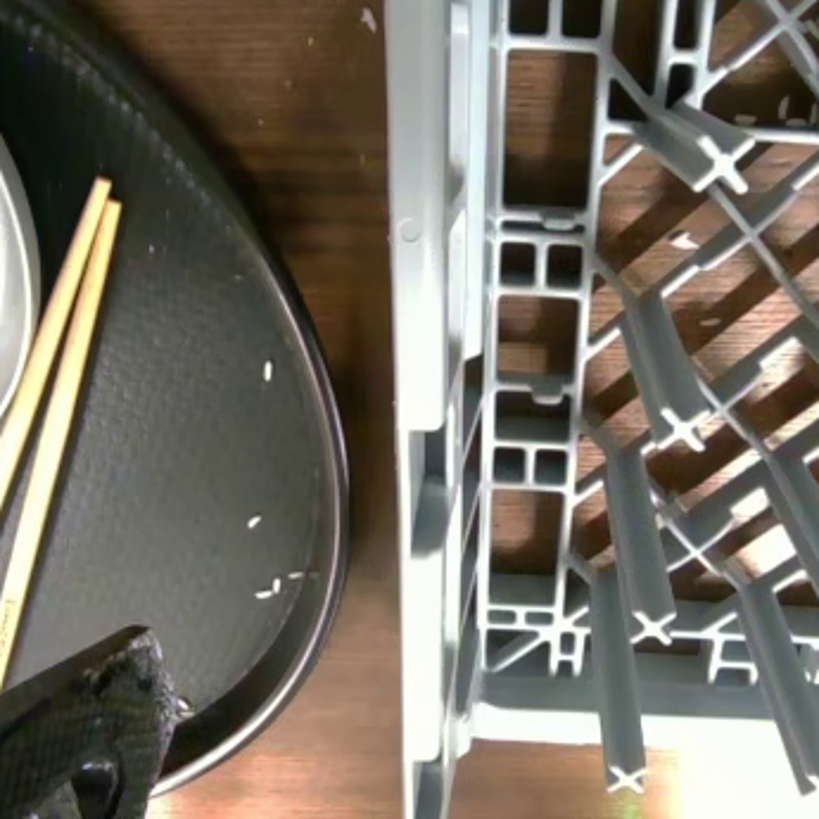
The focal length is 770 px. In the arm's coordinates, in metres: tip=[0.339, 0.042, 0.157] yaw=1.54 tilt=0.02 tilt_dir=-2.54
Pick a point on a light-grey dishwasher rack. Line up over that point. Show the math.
Light-grey dishwasher rack: pixel (440, 440)
Where the gripper would land: (530, 296)
Error right in the picture ≈ -0.019 m
Error up in the picture ≈ -0.009 m
Picture right, in the arm's axes = (cos(yaw), sin(yaw)) = (cos(1.54), sin(1.54)) = (0.031, 1.000)
Picture up, in the arm's axes = (-sin(yaw), cos(yaw)) = (-1.000, 0.031)
Move = error right × picture right + error up × picture up = -0.019 × (0.031, 1.000) + (-0.009) × (-1.000, 0.031) = (0.008, -0.019) m
Target = tip + move = (0.339, 0.042) + (0.008, -0.019) = (0.347, 0.023) m
Distance to move = √(0.008² + (-0.019)²) = 0.021 m
Already lined up (within 0.02 m)? 0.021 ≥ 0.02, so no
